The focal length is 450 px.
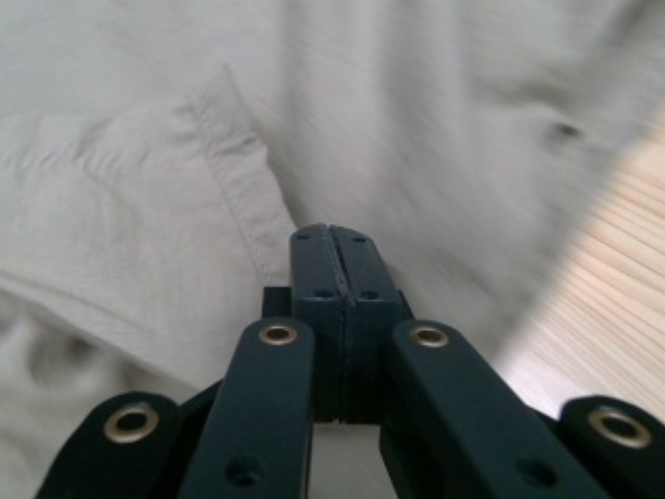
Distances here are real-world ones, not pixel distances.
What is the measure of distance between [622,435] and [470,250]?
0.087 metres

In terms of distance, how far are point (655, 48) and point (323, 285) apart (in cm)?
18.6

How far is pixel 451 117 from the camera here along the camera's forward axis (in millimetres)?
167

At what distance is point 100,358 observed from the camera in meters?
0.107

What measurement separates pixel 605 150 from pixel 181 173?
147 mm

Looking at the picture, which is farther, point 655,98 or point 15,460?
point 655,98

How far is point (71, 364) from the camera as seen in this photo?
10.5 cm

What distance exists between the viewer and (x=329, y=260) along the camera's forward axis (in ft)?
0.318

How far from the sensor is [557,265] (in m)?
0.141

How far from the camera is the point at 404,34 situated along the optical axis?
0.616 feet

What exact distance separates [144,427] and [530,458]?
0.151ft

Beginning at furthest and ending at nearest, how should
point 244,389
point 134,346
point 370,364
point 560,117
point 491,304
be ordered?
point 560,117, point 491,304, point 134,346, point 370,364, point 244,389

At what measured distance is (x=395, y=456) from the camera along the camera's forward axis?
74mm

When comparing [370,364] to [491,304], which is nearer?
[370,364]

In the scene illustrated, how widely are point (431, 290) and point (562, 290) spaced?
0.040 meters

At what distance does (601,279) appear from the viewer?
140 millimetres

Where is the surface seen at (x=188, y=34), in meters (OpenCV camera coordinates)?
(-0.063, -0.094, 0.190)

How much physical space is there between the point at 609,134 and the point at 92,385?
18.2 cm

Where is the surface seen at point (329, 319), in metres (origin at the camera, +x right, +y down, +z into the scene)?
(-0.001, 0.013, 0.082)

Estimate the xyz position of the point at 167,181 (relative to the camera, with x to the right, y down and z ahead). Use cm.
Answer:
(-5.7, -2.3, 15.2)

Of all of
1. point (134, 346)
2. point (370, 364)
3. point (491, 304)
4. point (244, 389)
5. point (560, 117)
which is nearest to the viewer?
point (244, 389)

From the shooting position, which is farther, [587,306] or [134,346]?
[587,306]

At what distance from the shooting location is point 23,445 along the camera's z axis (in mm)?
90
